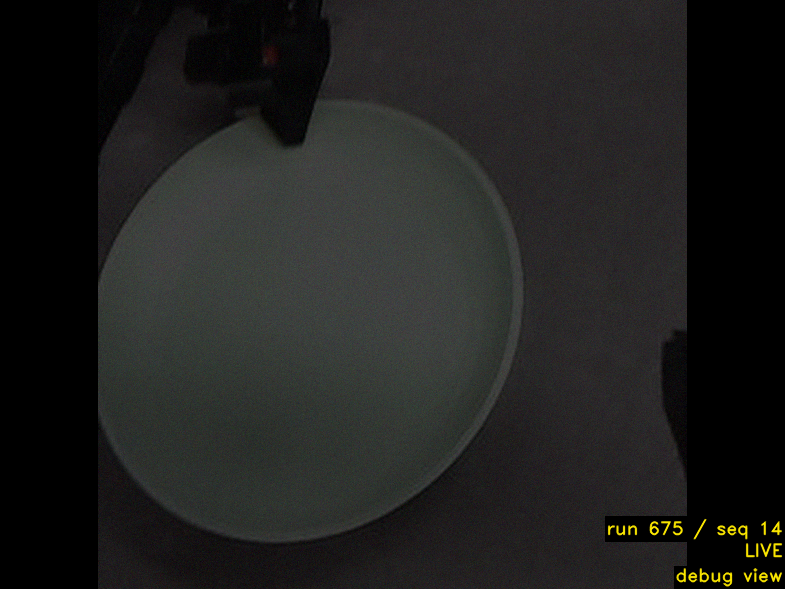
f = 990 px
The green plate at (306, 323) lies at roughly forty-five centimetres from the camera.
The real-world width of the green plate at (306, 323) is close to twenty centimetres.
